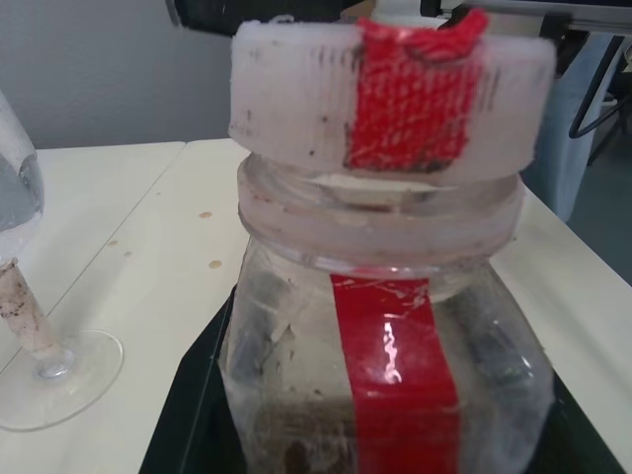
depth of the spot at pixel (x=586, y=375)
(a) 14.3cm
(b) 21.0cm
(b) 21.0cm
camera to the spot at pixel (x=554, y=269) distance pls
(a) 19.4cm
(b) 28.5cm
(b) 28.5cm
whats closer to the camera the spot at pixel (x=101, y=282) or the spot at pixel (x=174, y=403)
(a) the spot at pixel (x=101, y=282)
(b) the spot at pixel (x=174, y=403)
(b) the spot at pixel (x=174, y=403)
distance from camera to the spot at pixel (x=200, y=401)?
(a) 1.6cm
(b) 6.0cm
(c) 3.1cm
(b) 6.0cm
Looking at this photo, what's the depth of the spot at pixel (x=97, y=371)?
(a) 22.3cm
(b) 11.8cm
(a) 22.3cm
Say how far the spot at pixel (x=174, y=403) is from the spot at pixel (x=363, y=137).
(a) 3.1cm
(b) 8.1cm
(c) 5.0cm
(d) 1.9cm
(c) 5.0cm
